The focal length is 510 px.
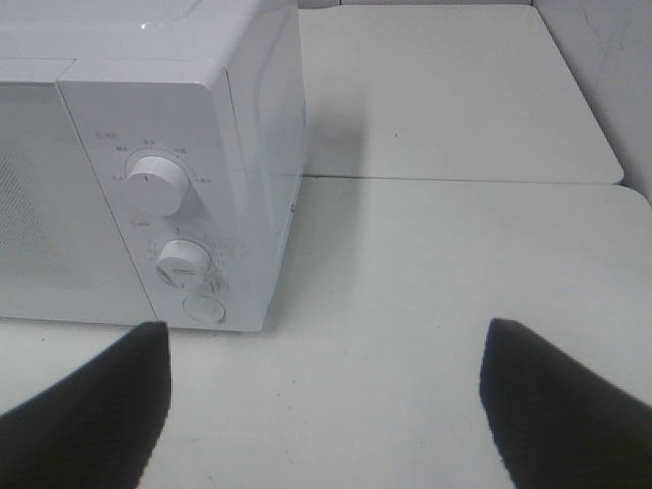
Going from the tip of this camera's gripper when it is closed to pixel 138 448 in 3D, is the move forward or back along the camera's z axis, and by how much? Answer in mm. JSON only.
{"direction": "back", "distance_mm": 20}

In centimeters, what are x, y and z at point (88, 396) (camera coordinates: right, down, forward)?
(-3.8, 2.8, 8.3)

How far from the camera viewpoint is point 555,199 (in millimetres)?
598

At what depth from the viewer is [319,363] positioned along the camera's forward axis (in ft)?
1.453

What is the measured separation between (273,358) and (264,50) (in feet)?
0.858

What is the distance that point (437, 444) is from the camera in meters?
0.387

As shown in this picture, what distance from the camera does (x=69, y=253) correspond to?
0.404m

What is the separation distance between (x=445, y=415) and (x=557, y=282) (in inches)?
7.51

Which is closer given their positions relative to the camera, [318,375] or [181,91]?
[181,91]

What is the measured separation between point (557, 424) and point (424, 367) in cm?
36.2

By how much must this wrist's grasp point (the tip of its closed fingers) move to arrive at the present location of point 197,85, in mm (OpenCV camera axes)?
(-74, -111, 172)

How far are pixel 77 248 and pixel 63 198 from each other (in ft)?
0.172

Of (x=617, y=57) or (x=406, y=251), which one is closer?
(x=406, y=251)

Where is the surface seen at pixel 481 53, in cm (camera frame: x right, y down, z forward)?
(26.6, -29.3, 87.9)

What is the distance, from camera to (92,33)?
13.57 inches

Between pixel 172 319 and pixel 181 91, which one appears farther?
pixel 172 319

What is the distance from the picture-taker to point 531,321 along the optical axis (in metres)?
0.469

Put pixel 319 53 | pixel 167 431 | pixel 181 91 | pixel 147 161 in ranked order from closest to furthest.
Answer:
1. pixel 181 91
2. pixel 147 161
3. pixel 167 431
4. pixel 319 53

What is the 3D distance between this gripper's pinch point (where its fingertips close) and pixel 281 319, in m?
0.366

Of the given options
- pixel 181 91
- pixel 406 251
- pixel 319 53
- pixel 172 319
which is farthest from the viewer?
pixel 319 53

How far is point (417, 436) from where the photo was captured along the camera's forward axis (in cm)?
39.2

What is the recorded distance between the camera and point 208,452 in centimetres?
38.9

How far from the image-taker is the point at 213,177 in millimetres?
335

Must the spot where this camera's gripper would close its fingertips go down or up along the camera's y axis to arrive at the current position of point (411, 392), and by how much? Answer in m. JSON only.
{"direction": "down", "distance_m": 0.107}

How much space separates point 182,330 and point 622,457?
1.463 feet

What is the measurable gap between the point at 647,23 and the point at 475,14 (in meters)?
0.456

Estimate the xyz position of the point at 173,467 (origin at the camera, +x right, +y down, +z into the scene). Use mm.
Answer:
(-114, 181, 383)
